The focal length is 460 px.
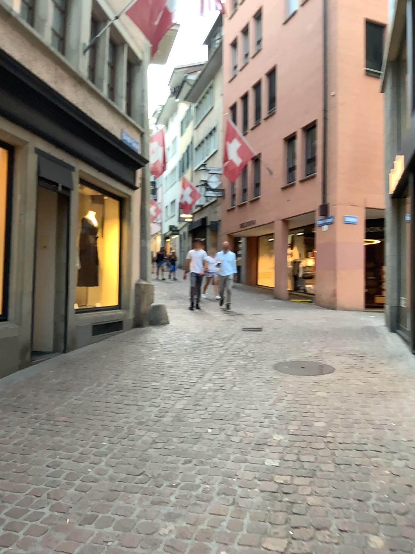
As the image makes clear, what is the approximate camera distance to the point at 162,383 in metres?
4.77

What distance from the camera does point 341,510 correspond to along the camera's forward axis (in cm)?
235

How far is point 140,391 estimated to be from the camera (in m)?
4.47

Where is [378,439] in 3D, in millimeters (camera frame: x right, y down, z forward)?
(1199, 1175, 3223)

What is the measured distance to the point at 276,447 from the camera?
123 inches

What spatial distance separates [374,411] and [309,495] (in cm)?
153

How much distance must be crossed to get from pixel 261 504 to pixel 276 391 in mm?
2029

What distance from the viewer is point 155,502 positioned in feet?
8.07

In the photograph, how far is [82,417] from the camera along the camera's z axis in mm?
3723

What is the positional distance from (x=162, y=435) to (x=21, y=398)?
1.56 meters

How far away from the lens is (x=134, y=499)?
2482 mm

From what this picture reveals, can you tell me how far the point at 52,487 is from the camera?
2.62m

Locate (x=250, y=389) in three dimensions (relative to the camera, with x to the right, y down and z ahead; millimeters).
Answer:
(431, 1157, 4508)

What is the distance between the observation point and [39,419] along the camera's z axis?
3.65 m

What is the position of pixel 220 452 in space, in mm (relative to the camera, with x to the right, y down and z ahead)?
(92, 1210, 3082)
